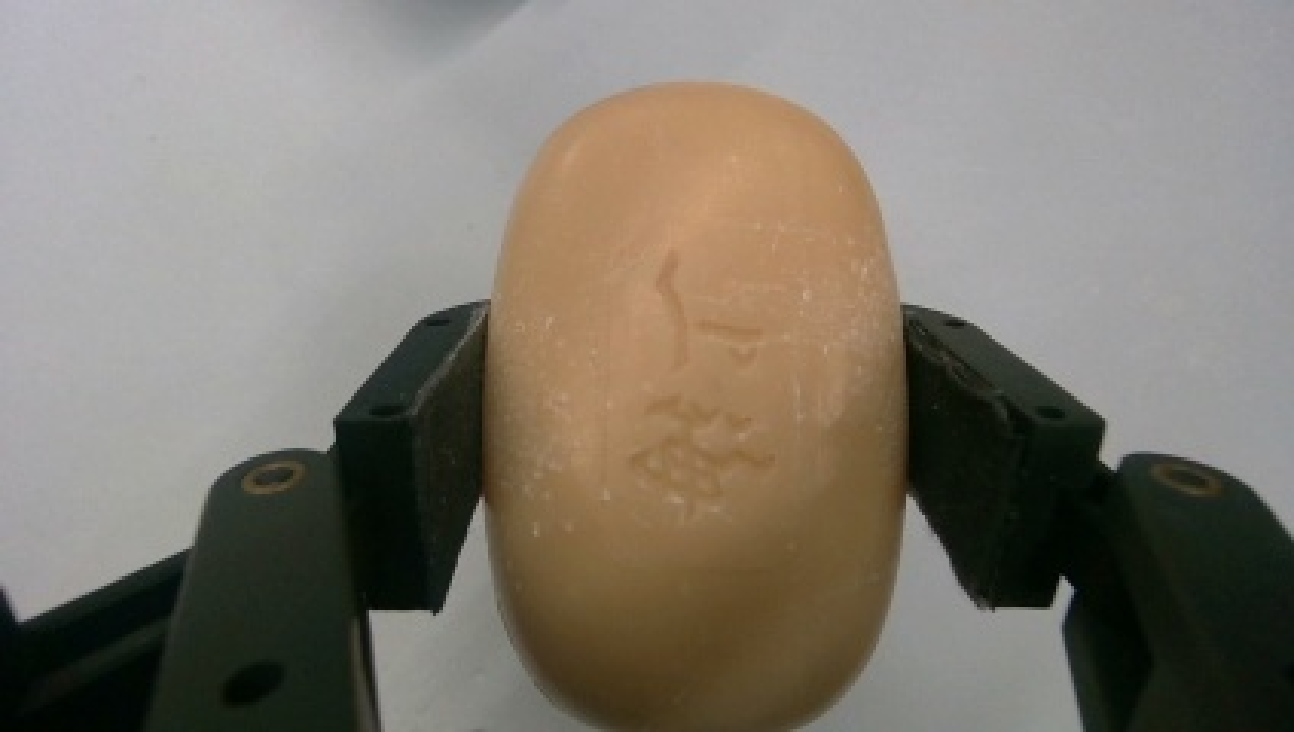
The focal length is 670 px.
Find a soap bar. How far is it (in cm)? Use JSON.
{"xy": [697, 388], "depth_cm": 7.4}
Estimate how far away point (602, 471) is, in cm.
7.4
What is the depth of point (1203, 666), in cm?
4.8
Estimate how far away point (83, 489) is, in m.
0.172
